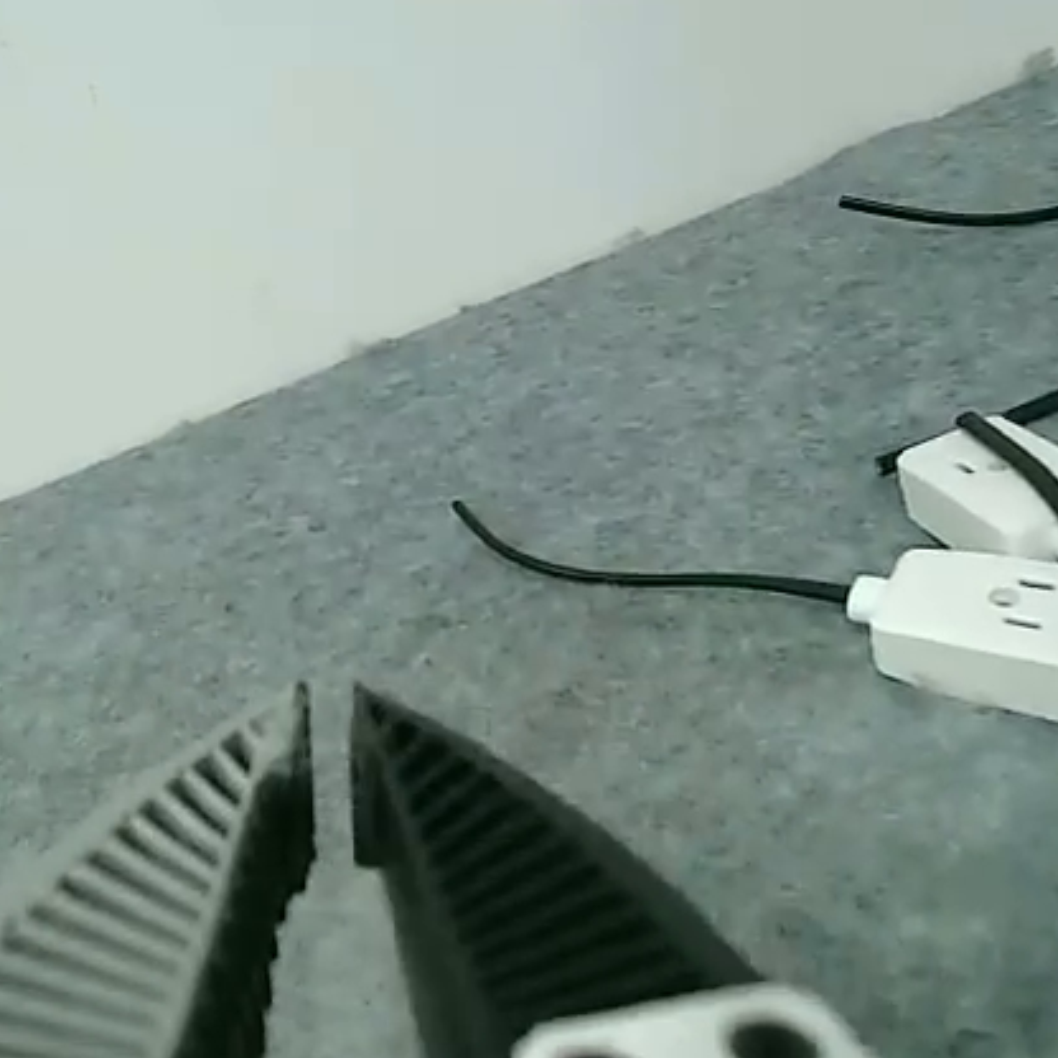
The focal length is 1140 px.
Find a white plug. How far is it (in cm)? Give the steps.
Pixel: (1013, 634)
Endpoints: (976, 703), (1010, 557)
Span in pixels = sqrt((1010 - 976)^2 + (703 - 557)^2) = 150 px
Real span: about 3.3 cm
Distance from the camera = focal length * real span / span in pixels = 1140 * 3.3 / 150 = 25.1 cm
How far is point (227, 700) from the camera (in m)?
0.318
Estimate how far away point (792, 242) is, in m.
0.439
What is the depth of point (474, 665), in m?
0.303
